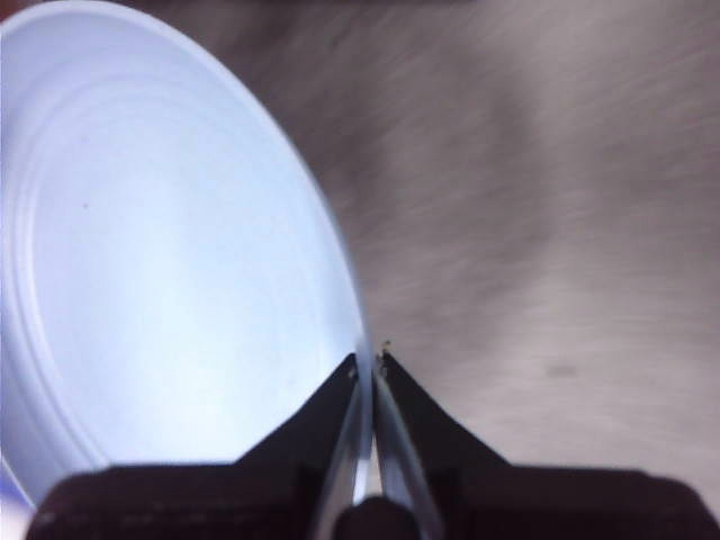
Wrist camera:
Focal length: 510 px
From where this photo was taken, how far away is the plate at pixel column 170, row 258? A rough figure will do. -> 18 cm
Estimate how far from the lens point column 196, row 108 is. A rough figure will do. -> 15 cm
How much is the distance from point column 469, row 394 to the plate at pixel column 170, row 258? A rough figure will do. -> 13 cm
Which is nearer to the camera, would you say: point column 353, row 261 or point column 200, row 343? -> Point column 200, row 343
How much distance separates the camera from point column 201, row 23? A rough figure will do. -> 25 cm
